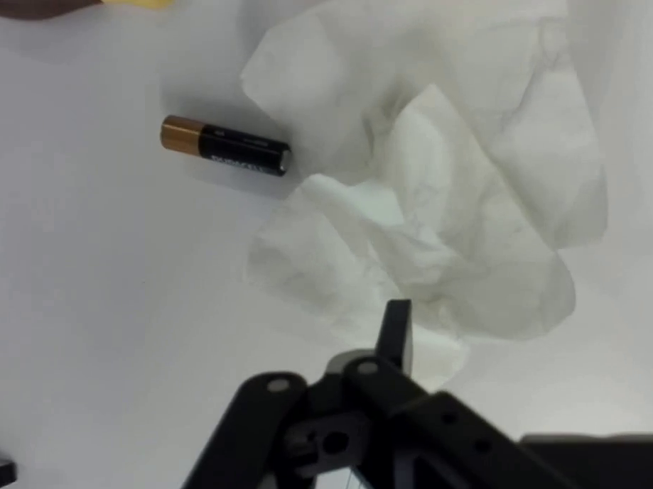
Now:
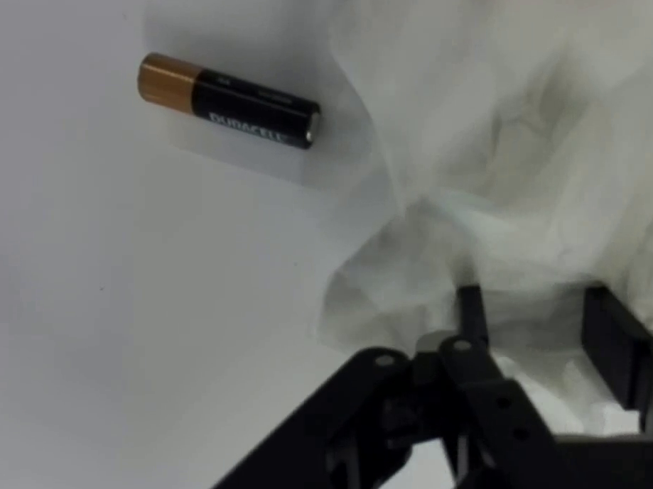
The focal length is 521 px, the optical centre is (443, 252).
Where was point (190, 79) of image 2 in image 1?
[197, 132]
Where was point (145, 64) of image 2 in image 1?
[165, 124]
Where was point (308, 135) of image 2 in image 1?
[282, 167]
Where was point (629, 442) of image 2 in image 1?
on the gripper
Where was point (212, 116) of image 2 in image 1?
[213, 157]
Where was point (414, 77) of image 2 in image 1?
[352, 121]
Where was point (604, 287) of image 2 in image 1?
moved
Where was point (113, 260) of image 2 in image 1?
[150, 261]
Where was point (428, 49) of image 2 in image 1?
[360, 101]
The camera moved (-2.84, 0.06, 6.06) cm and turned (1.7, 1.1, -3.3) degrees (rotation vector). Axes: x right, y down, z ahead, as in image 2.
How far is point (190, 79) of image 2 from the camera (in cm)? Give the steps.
In image 1: (197, 132)
Lens distortion: small
Corrected for the turn = (197, 132) rotated by (-1.7, -1.1, 3.3) degrees = (193, 133)
Shift in y = 133 − 79 = 54 px
Pixels from centre = 133 − 252 = -119 px
Depth = (focal length × move down − pixels from centre × move ahead) / shift = (521 × 0.06 − (-119) × 6.06) / 54 = (31.26 − (-721.14)) / 54 = 752.4 / 54 = 13.9 cm
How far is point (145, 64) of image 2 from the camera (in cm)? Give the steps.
In image 1: (165, 124)
Lens distortion: small
Corrected for the turn = (165, 124) rotated by (-1.7, -1.1, 3.3) degrees = (162, 123)
Shift in y = 123 − 64 = 59 px
Pixels from centre = 123 − 252 = -129 px
Depth = (focal length × move down − pixels from centre × move ahead) / shift = (521 × 0.06 − (-129) × 6.06) / 59 = (31.26 − (-781.74)) / 59 = 813 / 59 = 13.8 cm
